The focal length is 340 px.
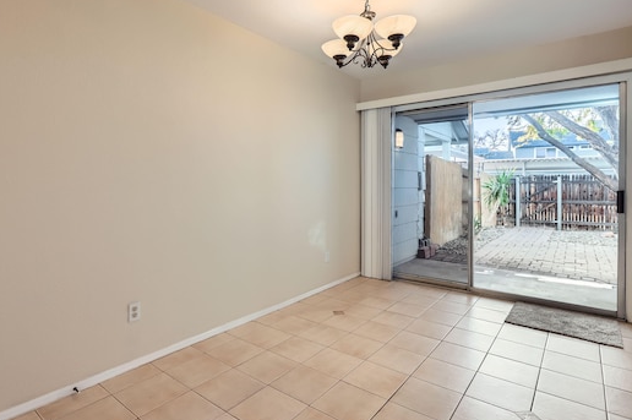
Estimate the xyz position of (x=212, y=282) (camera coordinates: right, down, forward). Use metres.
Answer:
(-0.88, 0.60, 2.90)

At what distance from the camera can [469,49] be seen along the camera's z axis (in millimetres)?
3570

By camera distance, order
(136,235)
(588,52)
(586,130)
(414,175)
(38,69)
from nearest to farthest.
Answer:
(38,69)
(136,235)
(588,52)
(586,130)
(414,175)

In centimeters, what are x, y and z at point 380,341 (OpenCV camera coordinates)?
(52, 105, 282)

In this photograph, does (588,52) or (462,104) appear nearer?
(588,52)

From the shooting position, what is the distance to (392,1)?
101 inches

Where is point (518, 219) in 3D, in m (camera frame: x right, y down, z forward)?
(2.98, 0.13, 5.09)

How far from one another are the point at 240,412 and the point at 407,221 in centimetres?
394

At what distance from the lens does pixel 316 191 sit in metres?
3.96

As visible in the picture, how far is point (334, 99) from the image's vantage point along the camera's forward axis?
4.21m

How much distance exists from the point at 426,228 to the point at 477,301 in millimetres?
1910

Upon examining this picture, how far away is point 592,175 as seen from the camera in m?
4.00

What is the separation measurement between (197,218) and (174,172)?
0.42 m

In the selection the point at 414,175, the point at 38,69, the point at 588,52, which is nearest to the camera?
the point at 38,69

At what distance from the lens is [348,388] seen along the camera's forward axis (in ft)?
7.10

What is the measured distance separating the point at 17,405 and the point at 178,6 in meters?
2.76

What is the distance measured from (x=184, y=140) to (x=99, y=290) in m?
1.20

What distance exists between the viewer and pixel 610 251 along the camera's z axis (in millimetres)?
4159

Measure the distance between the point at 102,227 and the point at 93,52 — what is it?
1.12 metres

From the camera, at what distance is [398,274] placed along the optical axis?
4.73 metres

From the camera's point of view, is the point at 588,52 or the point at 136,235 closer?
the point at 136,235

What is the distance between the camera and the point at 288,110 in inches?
139

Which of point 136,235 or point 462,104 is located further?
point 462,104
